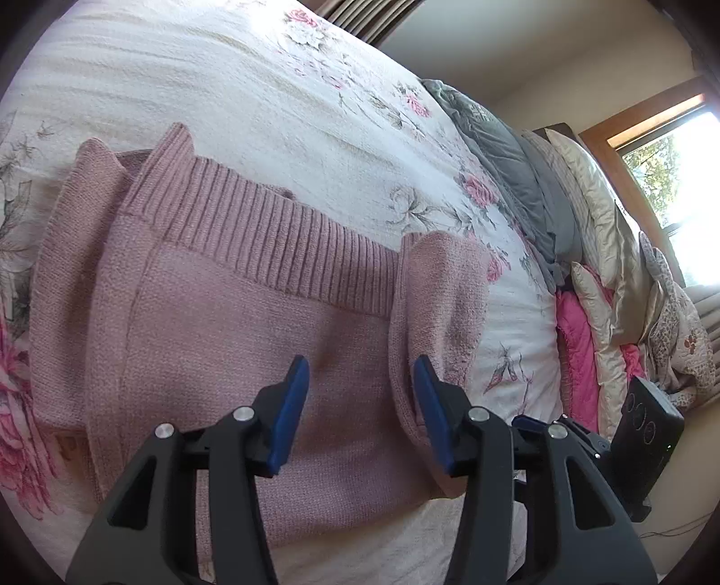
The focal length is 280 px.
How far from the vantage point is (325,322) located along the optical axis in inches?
7.73

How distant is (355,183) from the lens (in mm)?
298

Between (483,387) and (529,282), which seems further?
(529,282)

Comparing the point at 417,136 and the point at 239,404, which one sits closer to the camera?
the point at 239,404

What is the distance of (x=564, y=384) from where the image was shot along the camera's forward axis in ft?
2.099

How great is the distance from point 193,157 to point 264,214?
68 mm

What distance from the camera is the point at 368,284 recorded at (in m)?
0.230

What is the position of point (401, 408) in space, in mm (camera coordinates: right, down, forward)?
(29, 83, 190)

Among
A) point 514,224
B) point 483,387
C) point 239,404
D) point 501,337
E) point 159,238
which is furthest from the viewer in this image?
point 514,224

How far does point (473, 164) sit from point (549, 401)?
65.2 cm

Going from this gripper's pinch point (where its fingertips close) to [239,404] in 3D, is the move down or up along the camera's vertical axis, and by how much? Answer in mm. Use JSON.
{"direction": "down", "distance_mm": 28}

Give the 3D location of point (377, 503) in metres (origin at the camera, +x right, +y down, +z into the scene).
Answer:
(0.013, 0.177, 0.187)

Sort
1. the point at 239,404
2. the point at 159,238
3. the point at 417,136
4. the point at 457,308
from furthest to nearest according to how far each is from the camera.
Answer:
the point at 417,136, the point at 457,308, the point at 239,404, the point at 159,238

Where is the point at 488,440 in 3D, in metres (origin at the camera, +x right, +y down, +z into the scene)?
(0.036, 0.041, 0.064)

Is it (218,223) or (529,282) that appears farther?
(529,282)

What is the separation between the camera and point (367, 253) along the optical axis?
0.236 meters

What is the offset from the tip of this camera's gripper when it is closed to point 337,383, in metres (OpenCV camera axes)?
(-0.017, 0.029, 0.063)

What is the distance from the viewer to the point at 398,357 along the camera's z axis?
19.9cm

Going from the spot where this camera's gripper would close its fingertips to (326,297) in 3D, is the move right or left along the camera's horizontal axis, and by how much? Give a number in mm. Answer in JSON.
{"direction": "left", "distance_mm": 26}

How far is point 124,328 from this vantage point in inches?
3.78

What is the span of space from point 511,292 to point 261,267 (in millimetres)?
418

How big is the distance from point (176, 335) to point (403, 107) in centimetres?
70.0

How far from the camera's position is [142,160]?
0.118 meters

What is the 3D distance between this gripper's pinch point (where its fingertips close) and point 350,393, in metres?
0.080

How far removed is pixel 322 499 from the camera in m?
0.163

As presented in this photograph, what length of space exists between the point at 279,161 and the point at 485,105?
196.1cm

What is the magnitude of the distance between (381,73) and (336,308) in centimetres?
69.0
